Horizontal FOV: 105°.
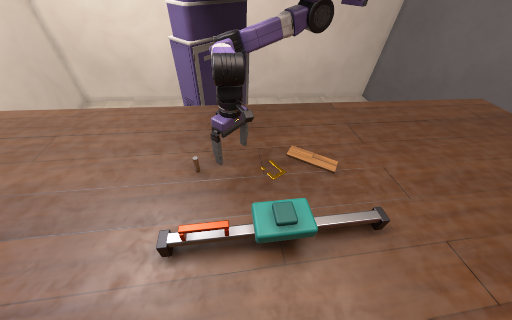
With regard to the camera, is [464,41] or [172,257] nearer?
[172,257]

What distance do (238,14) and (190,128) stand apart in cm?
80.3

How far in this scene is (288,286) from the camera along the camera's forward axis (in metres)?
0.44

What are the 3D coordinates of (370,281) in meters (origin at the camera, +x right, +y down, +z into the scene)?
(0.260, 0.276, 0.453)

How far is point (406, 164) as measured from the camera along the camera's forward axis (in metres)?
0.74

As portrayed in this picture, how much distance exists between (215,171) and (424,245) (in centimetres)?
62.4

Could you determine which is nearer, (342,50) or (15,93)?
(15,93)

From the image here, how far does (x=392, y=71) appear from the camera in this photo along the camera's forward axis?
2324 millimetres

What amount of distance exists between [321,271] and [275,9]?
7.742 ft

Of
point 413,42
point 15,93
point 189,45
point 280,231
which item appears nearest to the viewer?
point 280,231

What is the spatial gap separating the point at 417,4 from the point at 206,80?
7.653 feet

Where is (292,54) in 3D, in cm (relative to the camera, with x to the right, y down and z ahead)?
(42.8, -123.8, 233.5)

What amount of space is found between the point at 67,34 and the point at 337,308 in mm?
2902

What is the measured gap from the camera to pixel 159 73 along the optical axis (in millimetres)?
2266

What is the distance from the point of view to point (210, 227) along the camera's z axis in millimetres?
434

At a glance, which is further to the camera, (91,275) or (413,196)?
(413,196)

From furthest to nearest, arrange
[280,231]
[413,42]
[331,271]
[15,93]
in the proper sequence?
[413,42], [15,93], [331,271], [280,231]

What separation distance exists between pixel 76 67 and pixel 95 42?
1.240 feet

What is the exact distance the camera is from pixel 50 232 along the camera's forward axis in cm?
49.5

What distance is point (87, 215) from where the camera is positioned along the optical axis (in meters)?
0.53

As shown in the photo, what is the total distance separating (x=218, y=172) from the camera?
2.190 feet

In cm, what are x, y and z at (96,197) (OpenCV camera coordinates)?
(-46.0, 10.8, 57.4)

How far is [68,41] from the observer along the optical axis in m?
1.95
